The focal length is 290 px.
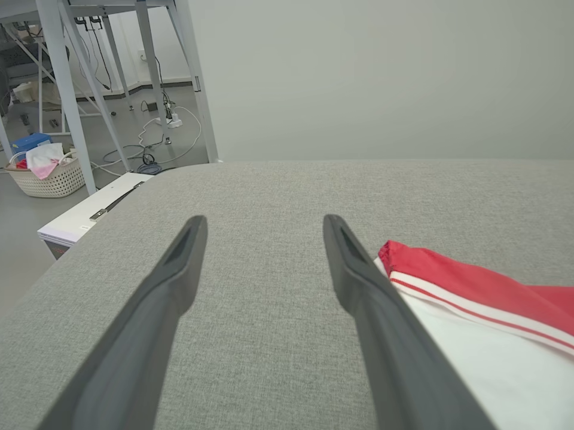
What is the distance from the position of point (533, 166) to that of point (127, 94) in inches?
106.10

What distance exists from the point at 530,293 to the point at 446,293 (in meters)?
0.055

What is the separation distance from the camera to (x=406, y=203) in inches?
13.34

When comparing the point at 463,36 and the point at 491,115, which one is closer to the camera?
the point at 463,36

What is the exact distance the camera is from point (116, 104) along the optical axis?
7.820ft

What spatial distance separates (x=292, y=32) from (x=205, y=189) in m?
0.388

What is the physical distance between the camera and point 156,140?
1.661m

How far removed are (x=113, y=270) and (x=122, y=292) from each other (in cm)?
4.0

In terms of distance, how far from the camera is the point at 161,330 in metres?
0.066

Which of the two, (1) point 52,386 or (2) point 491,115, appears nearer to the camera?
(1) point 52,386

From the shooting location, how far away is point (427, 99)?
61.8 cm

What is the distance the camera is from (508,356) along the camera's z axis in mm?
183

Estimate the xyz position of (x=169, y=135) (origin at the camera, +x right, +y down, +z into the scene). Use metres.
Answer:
(-0.723, -0.497, 1.709)

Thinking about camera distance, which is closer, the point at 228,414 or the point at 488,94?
the point at 228,414

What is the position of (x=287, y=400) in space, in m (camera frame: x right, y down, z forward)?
(0.000, 0.119, 0.189)

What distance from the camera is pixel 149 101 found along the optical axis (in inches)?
92.76

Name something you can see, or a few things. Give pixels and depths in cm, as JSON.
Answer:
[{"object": "floor basket", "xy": [52, 182], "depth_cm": 111.1}, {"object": "table legs", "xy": [65, 93], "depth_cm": 85.7}]

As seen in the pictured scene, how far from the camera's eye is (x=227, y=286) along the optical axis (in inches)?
10.26
